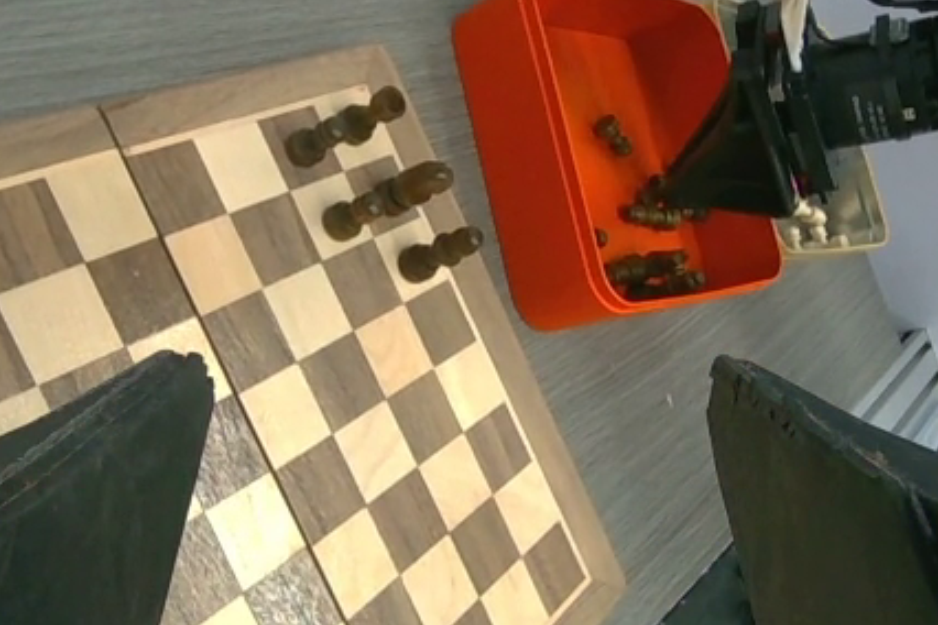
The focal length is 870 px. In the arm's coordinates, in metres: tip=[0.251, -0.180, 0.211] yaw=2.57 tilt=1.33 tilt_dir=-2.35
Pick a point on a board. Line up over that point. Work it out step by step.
Board: pixel (397, 568)
Going straight down, the gripper lands at: (107, 478)
Gap right in the image ≈ 0.115 m
Gap up in the image ≈ -0.024 m
Image right, in the arm's axes = (cos(yaw), sin(yaw)) = (cos(2.57), sin(2.57)) = (-0.841, 0.541)
Image up, in the arm's axes = (-sin(yaw), cos(yaw)) = (-0.541, -0.841)
Move = gap right × image right + gap up × image up = 0.115 × (-0.841, 0.541) + (-0.024) × (-0.541, -0.841) = (-0.084, 0.082) m
Goal = tip + move = (0.251, -0.180) + (-0.084, 0.082) = (0.167, -0.098) m
Length of the move = √((-0.084)² + 0.082²) = 0.117 m
Lined up to begin with (within 0.02 m)? 0.117 ≥ 0.02, so no
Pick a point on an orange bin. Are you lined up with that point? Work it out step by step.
Orange bin: pixel (544, 71)
Going straight down, the gripper lands at: (107, 478)
Gap right in the image ≈ 0.170 m
Gap up in the image ≈ 0.208 m
Image right, in the arm's axes = (cos(yaw), sin(yaw)) = (cos(2.57), sin(2.57)) = (-0.841, 0.541)
Image up, in the arm's axes = (-sin(yaw), cos(yaw)) = (-0.541, -0.841)
Move = gap right × image right + gap up × image up = 0.170 × (-0.841, 0.541) + 0.208 × (-0.541, -0.841) = (-0.255, -0.083) m
Goal = tip + move = (0.251, -0.180) + (-0.255, -0.083) = (-0.004, -0.263) m
Length of the move = √((-0.255)² + (-0.083)²) = 0.268 m
Lined up (within 0.02 m)? 0.268 ≥ 0.02, so no
